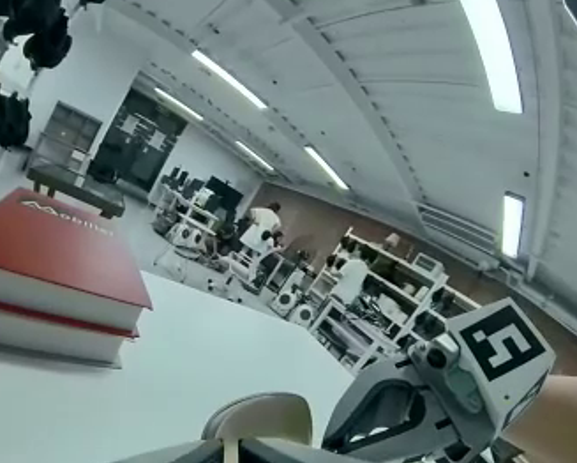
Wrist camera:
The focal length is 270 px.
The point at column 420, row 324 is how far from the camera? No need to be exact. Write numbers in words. three hundred sixty-six centimetres
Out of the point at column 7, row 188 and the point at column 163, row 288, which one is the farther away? the point at column 7, row 188
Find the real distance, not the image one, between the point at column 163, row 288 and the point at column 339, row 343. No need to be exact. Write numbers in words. two hundred ninety-four centimetres
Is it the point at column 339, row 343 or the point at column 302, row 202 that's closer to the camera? the point at column 339, row 343
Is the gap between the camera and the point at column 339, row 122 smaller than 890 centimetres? yes
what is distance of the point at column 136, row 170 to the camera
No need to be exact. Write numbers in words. four hundred fifty-two centimetres
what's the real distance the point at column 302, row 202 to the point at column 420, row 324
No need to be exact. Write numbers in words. three hundred seven centimetres
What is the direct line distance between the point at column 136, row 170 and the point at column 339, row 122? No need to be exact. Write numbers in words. three hundred fifty-one centimetres
